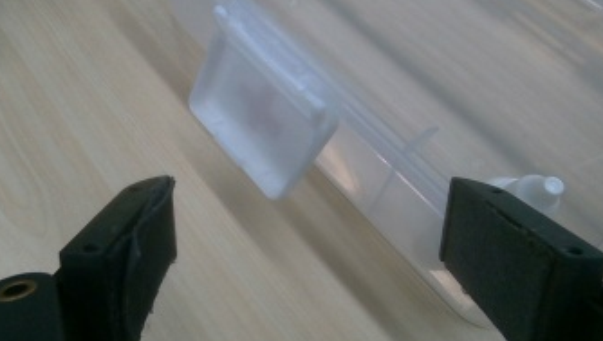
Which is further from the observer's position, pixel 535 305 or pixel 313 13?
pixel 313 13

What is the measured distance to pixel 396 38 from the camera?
0.862 ft

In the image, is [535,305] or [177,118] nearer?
[535,305]

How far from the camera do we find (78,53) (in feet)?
0.864

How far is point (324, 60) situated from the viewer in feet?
0.847

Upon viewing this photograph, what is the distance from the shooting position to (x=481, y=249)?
89 mm

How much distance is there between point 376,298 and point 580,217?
0.393 feet

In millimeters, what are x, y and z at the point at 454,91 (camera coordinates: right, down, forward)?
(93, -49, 249)

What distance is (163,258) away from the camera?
0.088 metres

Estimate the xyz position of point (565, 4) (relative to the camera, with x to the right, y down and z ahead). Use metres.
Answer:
(0.173, -0.109, 0.270)

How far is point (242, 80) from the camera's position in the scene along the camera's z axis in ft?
0.570

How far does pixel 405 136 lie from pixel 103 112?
192 mm

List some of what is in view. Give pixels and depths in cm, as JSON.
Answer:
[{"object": "box wall", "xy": [448, 127], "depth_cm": 24.1}]

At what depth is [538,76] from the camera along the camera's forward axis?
252mm

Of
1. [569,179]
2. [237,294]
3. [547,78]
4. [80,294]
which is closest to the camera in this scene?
[80,294]

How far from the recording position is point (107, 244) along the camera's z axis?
0.214 ft

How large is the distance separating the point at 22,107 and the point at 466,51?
295 millimetres

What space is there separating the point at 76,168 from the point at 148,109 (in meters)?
0.058
